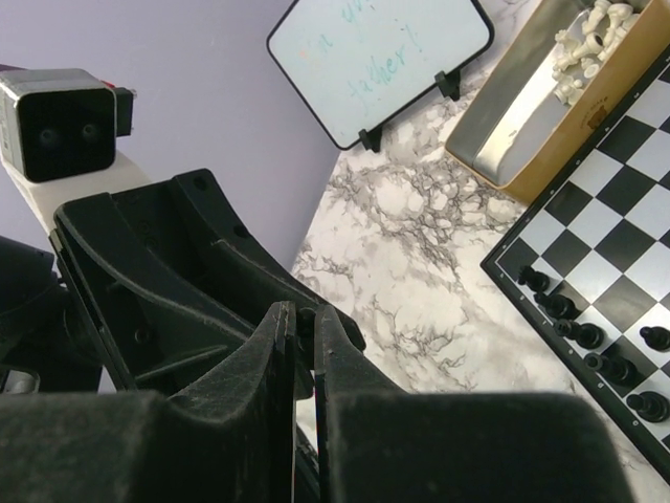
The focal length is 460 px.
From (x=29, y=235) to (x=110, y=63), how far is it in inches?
11.05

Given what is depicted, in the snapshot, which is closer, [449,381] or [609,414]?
[609,414]

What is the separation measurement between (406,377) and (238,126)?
49.5 centimetres

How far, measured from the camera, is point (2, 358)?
0.865 feet

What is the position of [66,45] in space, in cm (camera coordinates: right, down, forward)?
(-37.9, -29.0, 62.6)

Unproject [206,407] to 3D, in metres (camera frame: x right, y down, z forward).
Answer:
(-0.020, 0.024, 0.070)

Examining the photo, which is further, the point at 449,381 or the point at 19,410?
the point at 449,381

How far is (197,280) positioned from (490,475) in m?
0.192

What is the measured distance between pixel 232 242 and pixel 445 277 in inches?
13.59

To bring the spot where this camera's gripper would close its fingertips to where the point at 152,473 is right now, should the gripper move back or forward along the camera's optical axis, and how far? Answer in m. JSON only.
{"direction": "back", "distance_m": 0.114}

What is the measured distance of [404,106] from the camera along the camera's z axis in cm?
62.7

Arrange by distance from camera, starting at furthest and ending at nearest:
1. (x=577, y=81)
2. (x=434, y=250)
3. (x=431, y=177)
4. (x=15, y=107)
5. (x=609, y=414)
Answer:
1. (x=431, y=177)
2. (x=434, y=250)
3. (x=577, y=81)
4. (x=609, y=414)
5. (x=15, y=107)

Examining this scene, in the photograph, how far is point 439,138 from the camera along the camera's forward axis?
0.585 metres

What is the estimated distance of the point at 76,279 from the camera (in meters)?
0.192

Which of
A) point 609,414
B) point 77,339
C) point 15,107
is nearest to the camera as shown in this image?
point 15,107

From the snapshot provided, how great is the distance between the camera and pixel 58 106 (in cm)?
18.6

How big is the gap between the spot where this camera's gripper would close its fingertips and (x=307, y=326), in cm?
1.4

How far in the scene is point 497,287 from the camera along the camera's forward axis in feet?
1.393

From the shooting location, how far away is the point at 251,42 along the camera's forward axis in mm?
736

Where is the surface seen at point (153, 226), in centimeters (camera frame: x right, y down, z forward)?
(-8.2, -1.1, 20.2)

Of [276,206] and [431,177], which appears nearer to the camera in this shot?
[431,177]

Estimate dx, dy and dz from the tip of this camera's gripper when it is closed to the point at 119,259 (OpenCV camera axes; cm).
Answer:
(-7.5, -1.7, 2.6)

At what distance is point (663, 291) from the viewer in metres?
0.312

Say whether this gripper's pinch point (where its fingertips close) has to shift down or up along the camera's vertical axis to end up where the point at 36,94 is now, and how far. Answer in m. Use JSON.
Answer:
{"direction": "up", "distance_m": 0.082}

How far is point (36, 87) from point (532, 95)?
0.450 metres

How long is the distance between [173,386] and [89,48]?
25.06 inches

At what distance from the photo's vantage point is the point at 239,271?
0.196 m
